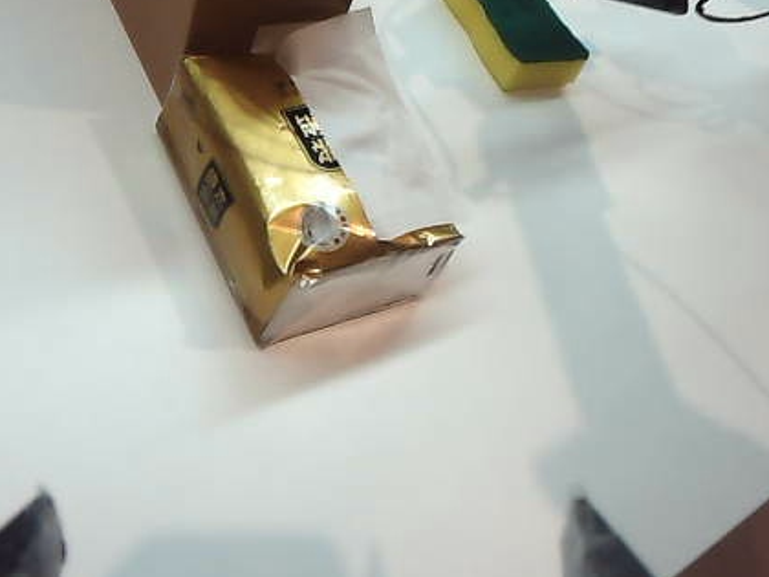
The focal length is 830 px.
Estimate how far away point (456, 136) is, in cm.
53.5
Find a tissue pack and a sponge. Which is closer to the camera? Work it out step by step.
Tissue pack: at (299, 251), depth: about 36.0 cm
Sponge: at (524, 44), depth: about 57.9 cm
Compare the depths: 36.0 < 57.9
Closer to the camera: tissue pack
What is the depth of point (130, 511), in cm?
32.3
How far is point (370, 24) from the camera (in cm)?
45.2
